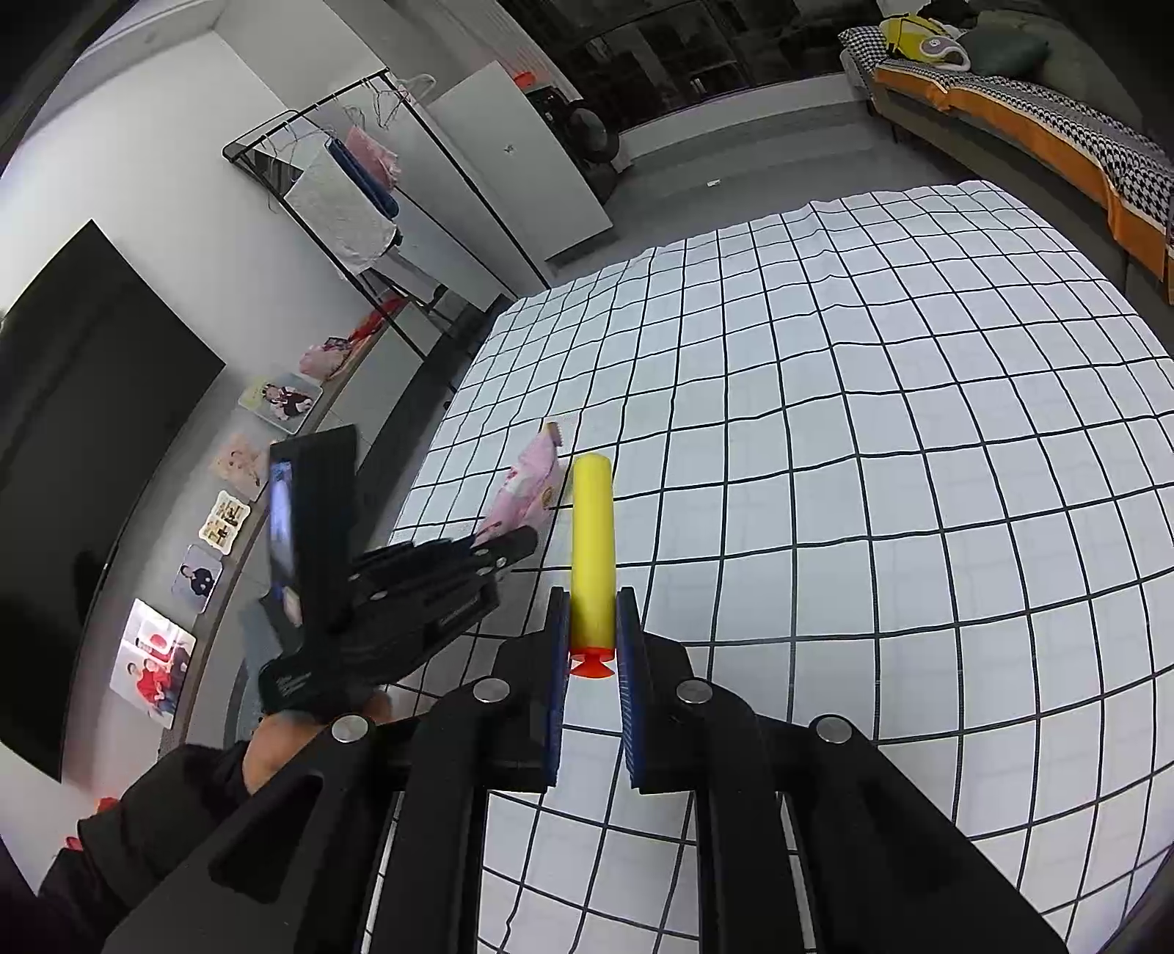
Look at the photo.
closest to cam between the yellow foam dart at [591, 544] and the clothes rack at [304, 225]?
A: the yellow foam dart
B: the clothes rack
A
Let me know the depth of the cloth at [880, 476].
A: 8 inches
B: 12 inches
A
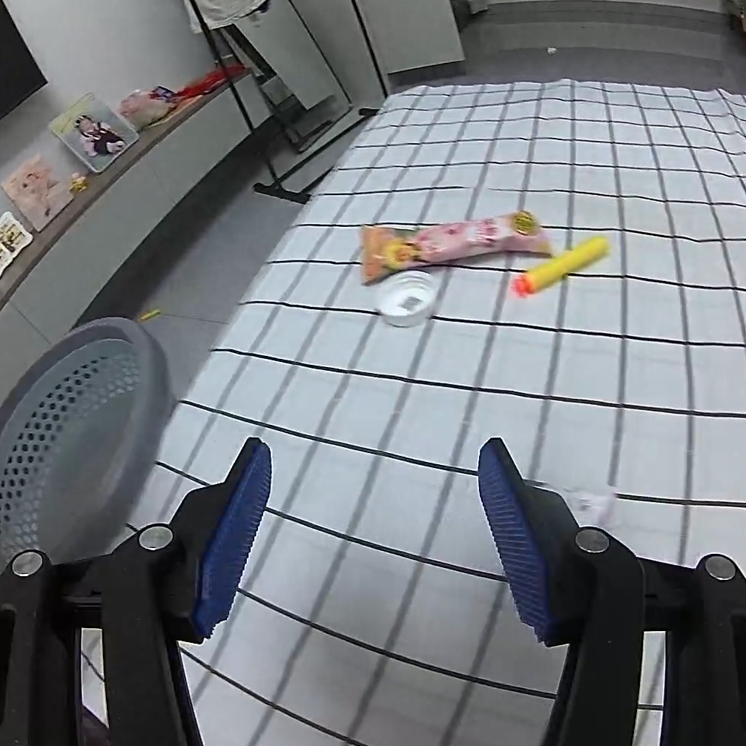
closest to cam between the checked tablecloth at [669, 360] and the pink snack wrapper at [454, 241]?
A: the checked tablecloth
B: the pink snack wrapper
A
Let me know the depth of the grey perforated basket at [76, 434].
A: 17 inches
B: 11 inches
A
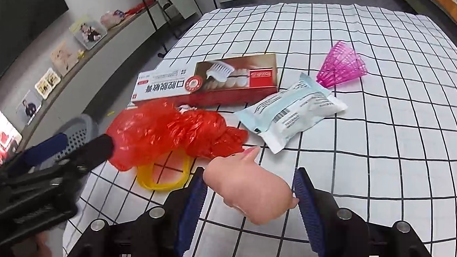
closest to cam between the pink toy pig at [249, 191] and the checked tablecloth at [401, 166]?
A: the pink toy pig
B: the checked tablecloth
A
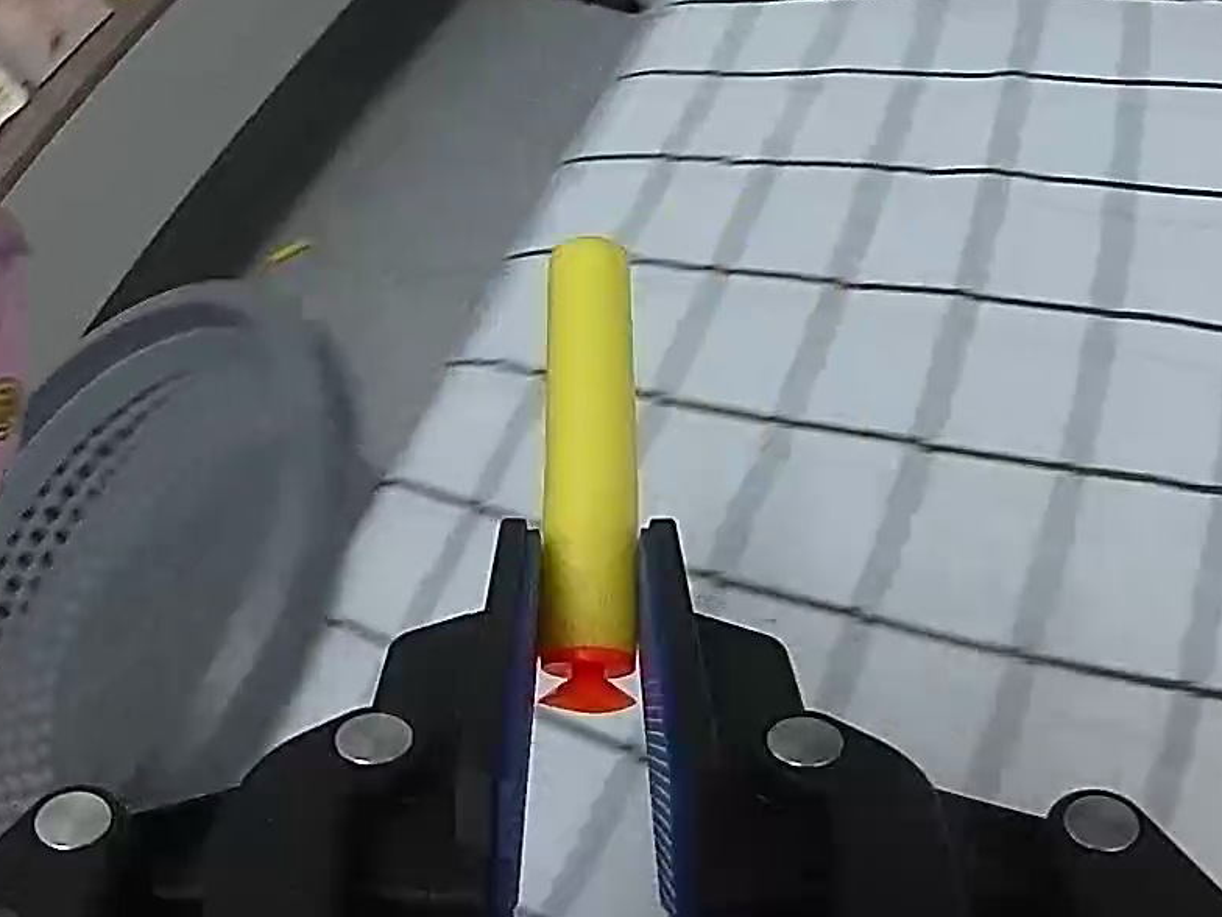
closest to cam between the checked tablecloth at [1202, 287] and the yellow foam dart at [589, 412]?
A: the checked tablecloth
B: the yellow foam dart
B
